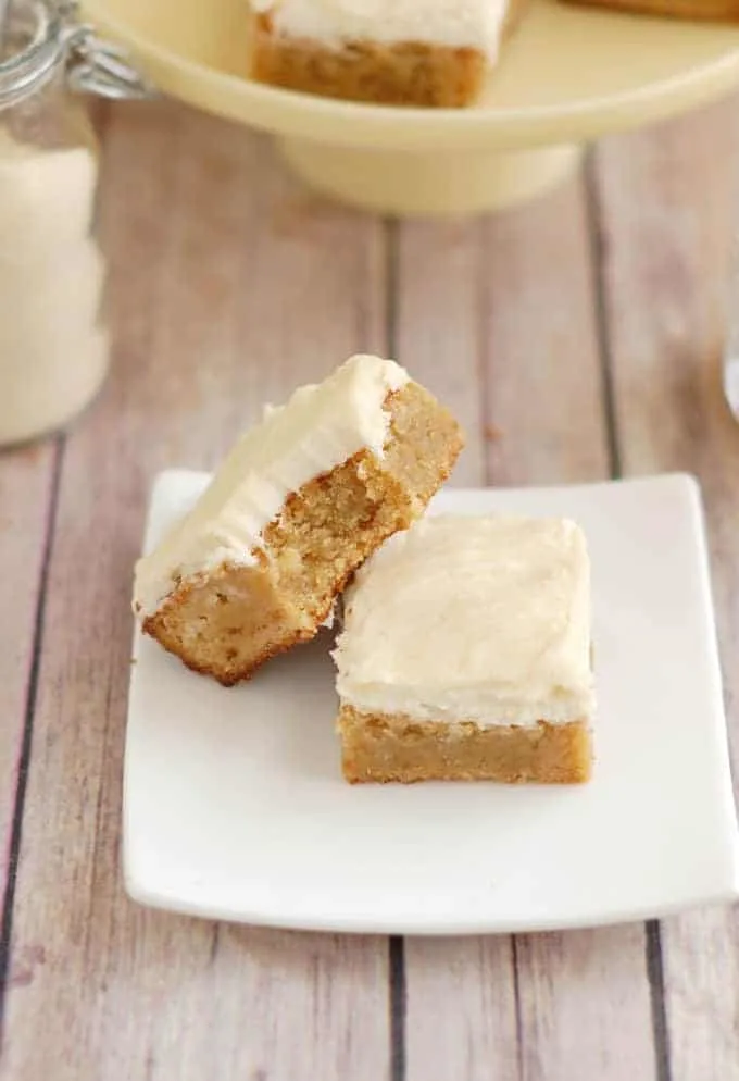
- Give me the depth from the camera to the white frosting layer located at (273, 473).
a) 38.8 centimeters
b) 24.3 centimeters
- a)
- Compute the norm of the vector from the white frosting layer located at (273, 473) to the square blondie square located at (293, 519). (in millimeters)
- 8 millimeters
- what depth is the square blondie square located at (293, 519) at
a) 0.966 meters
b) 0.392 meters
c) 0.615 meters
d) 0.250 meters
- b)
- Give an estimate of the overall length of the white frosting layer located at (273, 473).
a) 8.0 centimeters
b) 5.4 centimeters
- b)
